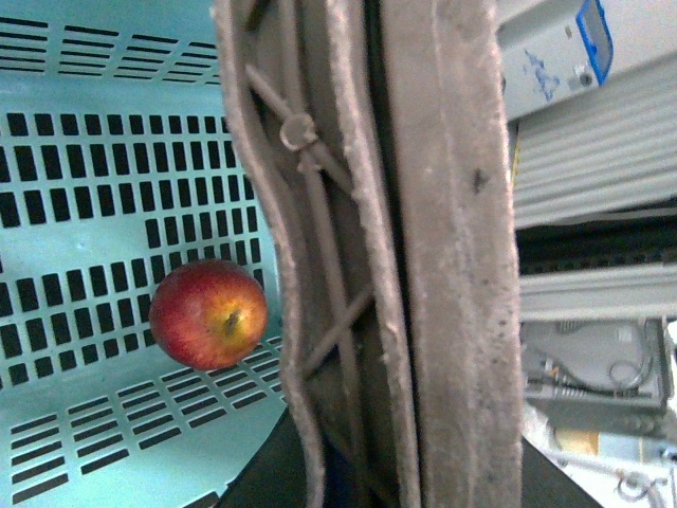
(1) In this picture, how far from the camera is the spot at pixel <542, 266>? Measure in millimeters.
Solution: 721 mm.
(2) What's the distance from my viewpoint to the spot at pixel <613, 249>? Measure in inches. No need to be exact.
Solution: 26 in.
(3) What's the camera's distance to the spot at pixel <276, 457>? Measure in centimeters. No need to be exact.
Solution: 6 cm.
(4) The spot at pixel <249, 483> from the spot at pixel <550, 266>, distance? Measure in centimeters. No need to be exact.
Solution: 75 cm.
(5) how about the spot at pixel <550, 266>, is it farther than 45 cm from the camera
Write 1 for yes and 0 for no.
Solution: 1
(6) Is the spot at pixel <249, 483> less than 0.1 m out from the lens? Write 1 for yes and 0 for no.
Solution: 1
